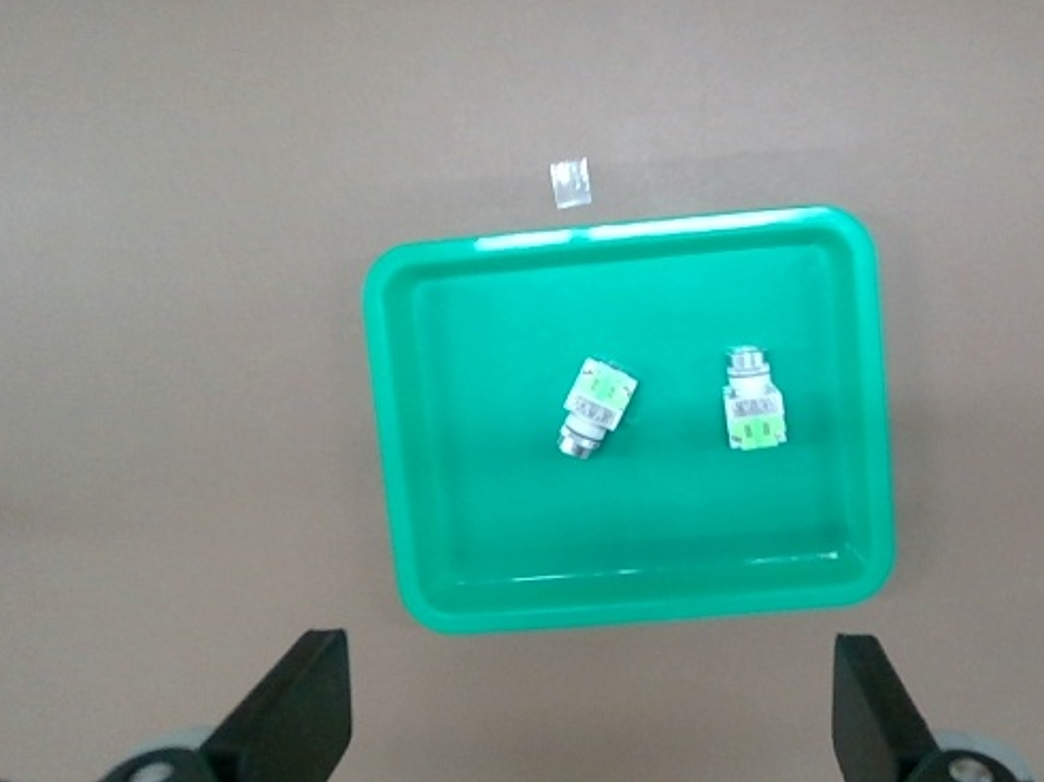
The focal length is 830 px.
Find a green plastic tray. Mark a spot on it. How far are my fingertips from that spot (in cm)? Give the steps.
Where the fingertips would meet: pixel (594, 652), depth ≈ 16.4 cm
Green plastic tray: pixel (519, 534), depth ≈ 58.7 cm
Ahead = object depth - fingertip depth = 58.7 - 16.4 = 42.3 cm
Right of the fingertips ≈ -8.0 cm
Down from the fingertips ≈ 7.6 cm
Straight-line distance = √(ahead² + right² + down²) = √(42.3² + (-8.0)² + 7.6²) = 43.7 cm
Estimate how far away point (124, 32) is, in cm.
54.8
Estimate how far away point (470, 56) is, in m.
0.540
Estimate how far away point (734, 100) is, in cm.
53.8
